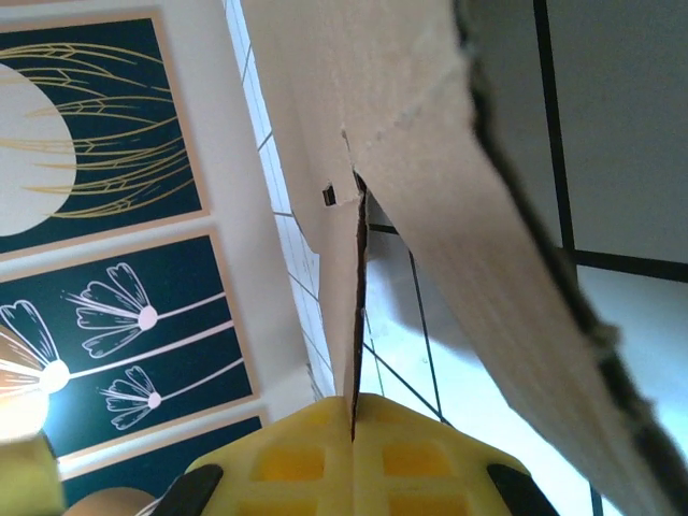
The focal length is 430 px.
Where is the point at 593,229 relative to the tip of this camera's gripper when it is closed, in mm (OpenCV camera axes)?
(56, -42, 5)

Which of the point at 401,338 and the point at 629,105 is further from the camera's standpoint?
the point at 401,338

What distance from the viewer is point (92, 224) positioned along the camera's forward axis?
67.3cm

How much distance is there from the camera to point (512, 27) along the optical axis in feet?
0.346

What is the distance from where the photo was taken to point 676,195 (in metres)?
0.077

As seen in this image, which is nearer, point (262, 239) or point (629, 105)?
point (629, 105)

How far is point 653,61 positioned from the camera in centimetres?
7.6

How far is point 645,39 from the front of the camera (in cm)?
7.6

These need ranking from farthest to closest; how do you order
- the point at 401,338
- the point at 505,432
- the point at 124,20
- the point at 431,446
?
the point at 124,20 > the point at 401,338 > the point at 505,432 > the point at 431,446

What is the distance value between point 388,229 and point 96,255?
0.623 metres

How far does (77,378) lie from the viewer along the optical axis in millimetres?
691

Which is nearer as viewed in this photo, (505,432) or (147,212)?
(505,432)

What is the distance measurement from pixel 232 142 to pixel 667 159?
69.7 cm

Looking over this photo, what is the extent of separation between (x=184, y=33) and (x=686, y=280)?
764mm

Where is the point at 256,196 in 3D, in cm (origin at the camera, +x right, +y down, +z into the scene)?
(-14.9, -11.3, 72.4)

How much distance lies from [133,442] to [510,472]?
822 millimetres

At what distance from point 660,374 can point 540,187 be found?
0.051 meters

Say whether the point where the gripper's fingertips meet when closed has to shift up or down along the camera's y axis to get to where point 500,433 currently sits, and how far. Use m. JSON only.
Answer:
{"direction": "down", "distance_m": 0.033}

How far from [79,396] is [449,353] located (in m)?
0.721

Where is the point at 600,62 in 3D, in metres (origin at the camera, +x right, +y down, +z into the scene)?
(0.052, -0.041, 0.085)

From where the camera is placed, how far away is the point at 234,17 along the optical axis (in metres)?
0.544

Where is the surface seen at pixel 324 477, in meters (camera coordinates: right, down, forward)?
(-0.003, 0.031, 0.061)

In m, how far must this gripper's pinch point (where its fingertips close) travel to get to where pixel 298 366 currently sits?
0.733

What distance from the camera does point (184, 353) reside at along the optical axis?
2.418ft

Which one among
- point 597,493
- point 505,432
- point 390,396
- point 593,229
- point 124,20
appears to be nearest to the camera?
point 593,229

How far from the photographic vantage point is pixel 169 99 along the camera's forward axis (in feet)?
2.223

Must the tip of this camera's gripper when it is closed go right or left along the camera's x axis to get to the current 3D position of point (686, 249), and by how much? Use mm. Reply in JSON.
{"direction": "right", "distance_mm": 62}
